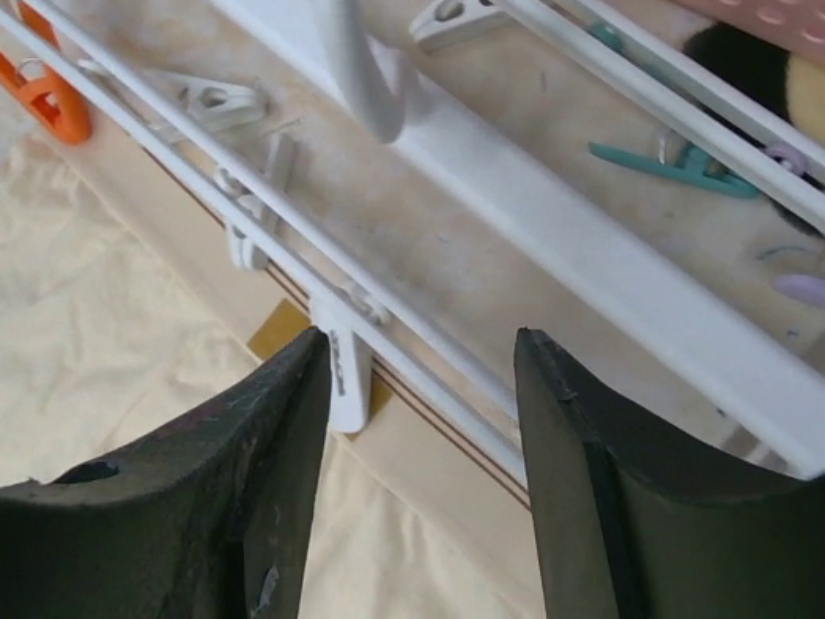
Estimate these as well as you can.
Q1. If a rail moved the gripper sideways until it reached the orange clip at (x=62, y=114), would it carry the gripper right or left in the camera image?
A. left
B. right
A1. A

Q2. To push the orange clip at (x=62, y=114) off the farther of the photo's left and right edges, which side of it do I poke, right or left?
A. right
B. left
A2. B

